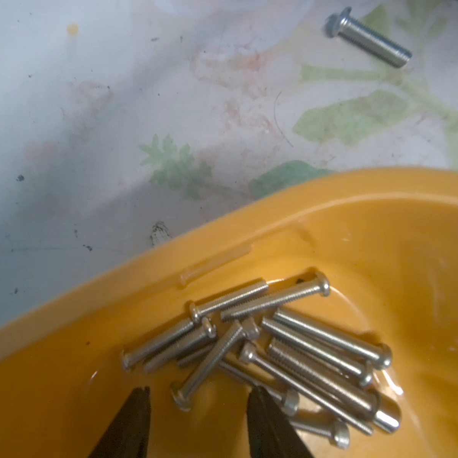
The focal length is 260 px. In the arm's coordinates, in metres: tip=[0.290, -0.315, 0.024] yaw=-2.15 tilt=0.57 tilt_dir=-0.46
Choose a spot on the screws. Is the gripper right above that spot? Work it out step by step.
Screws: at (250, 352)
Going straight down, the gripper lands at: (199, 385)
Offset right in the picture ≈ 0.020 m
Offset up in the picture ≈ 0.012 m
Picture right, in the arm's axes = (cos(yaw), sin(yaw)) = (cos(-2.15), sin(-2.15)) = (-0.547, -0.837)
Picture up, in the arm's axes = (-sin(yaw), cos(yaw)) = (0.837, -0.547)
Move = offset right · picture right + offset up · picture up = 0.020 · (-0.547, -0.837) + 0.012 · (0.837, -0.547) = (-0.001, -0.023) m
Target = tip + move = (0.290, -0.315) + (-0.001, -0.023) = (0.289, -0.338) m
Length of the move = √((-0.001)² + (-0.023)²) = 0.023 m
Lined up (within 0.02 m)? 0.023 ≥ 0.02, so no
